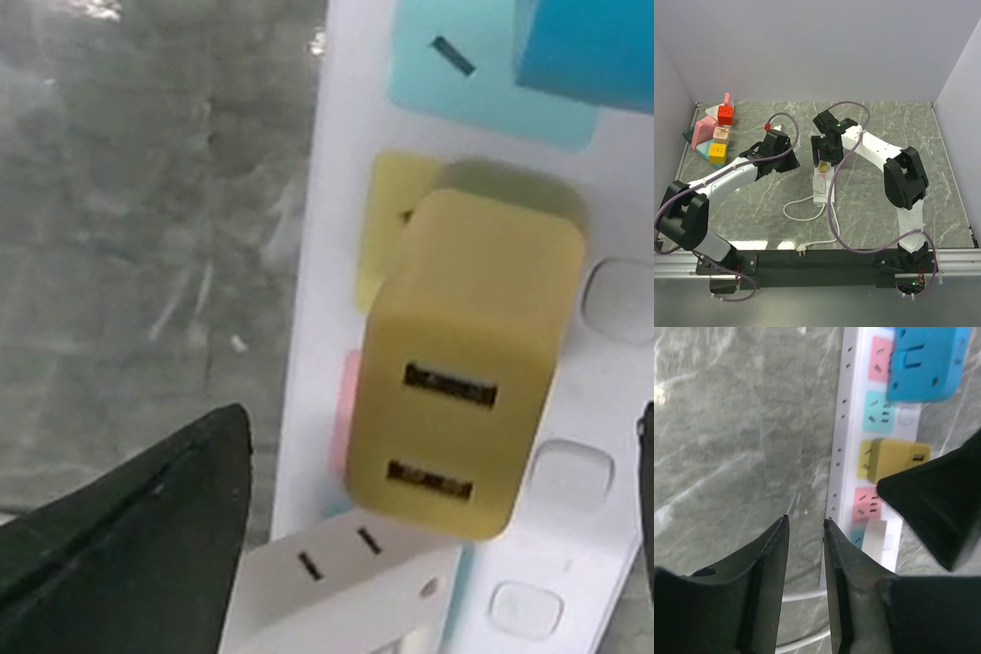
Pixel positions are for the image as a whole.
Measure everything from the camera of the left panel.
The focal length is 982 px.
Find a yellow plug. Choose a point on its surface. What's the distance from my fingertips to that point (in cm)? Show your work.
Where the fingertips would meet: at (438, 432), depth: about 14.9 cm
Yellow plug: at (455, 366), depth: about 12.8 cm
Forward = object depth - fingertip depth = 12.8 - 14.9 = -2.1 cm
Right of the fingertips: about 0.3 cm
Down from the fingertips: about -1.1 cm
Total distance = sqrt(forward^2 + right^2 + down^2) = sqrt((-2.1)^2 + 0.3^2 + (-1.1)^2) = 2.4 cm
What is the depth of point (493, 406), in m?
0.131
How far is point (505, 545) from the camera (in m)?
0.207
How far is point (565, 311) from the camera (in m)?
0.137
